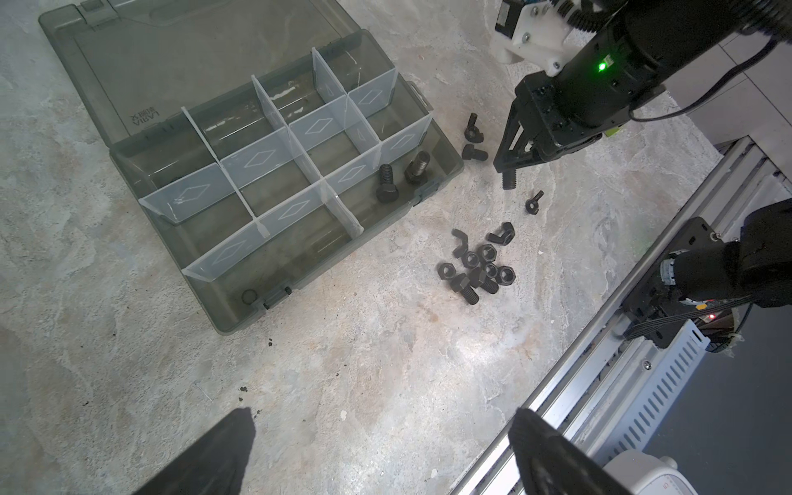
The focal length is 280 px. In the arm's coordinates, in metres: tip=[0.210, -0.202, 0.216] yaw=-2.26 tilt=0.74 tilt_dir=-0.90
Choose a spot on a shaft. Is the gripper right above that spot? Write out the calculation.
Shaft: pixel (509, 179)
Where the gripper would land: (349, 362)
Gap right in the image ≈ 0.184 m
Gap up in the image ≈ 0.195 m
Image right, in the arm's axes = (cos(yaw), sin(yaw)) = (cos(-2.26), sin(-2.26)) = (-0.636, -0.772)
Image up, in the arm's axes = (-sin(yaw), cos(yaw)) = (0.772, -0.636)
Move = gap right · image right + gap up · image up = 0.184 · (-0.636, -0.772) + 0.195 · (0.772, -0.636) = (0.034, -0.266) m
Goal = tip + move = (0.210, -0.202) + (0.034, -0.266) = (0.244, -0.468) m
Distance to move = √(0.034² + (-0.266)²) = 0.268 m
Lined up (within 0.02 m)? 0.268 ≥ 0.02, so no
